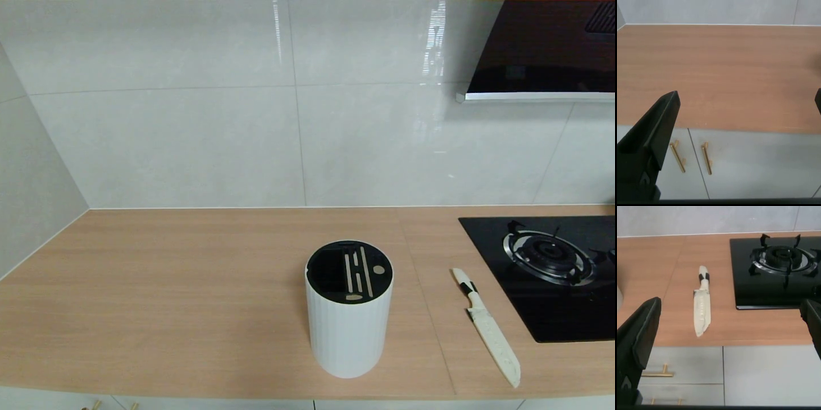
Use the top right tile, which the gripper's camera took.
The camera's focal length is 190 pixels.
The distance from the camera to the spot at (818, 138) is 15.1 inches.
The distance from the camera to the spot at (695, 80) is 20.3 inches.
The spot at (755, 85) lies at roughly 19.0 inches from the camera.
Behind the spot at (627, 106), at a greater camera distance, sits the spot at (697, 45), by 8.6 inches.
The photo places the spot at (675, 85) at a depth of 20.0 inches.
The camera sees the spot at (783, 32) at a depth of 28.7 inches.
